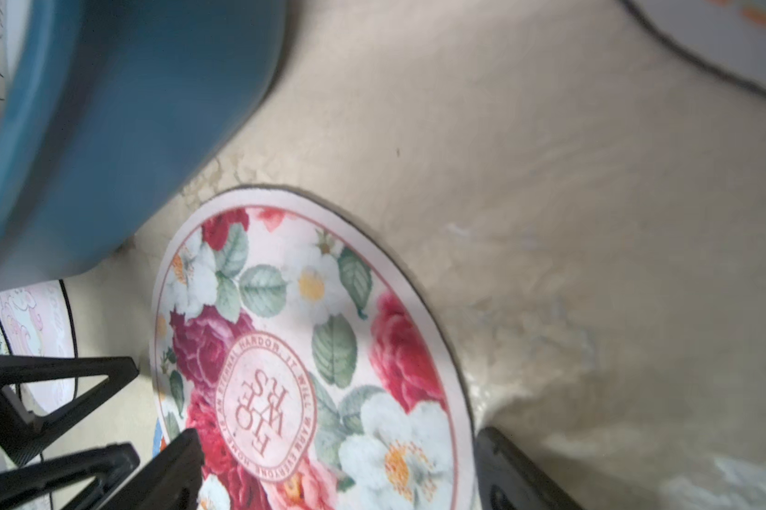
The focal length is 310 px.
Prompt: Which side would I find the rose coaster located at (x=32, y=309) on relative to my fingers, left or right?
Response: left

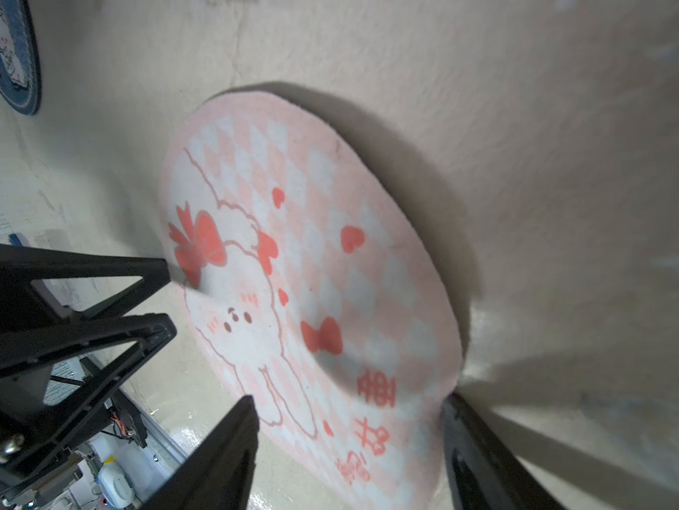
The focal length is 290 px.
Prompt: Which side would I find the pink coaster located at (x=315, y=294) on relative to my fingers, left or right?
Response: left

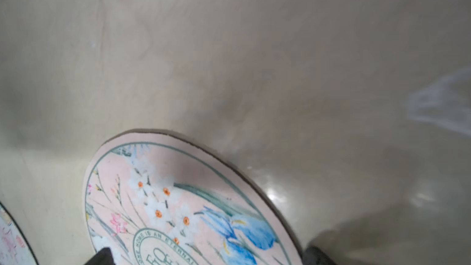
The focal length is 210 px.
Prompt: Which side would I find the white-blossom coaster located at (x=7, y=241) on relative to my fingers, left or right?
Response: left

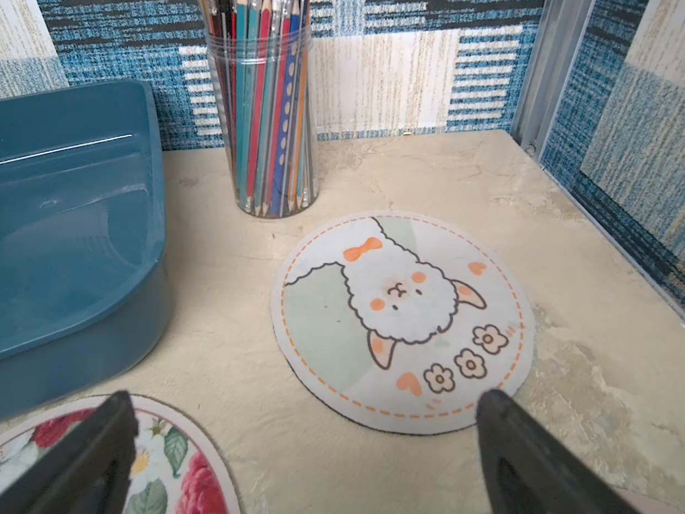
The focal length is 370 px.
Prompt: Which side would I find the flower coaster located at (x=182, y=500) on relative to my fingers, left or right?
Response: left

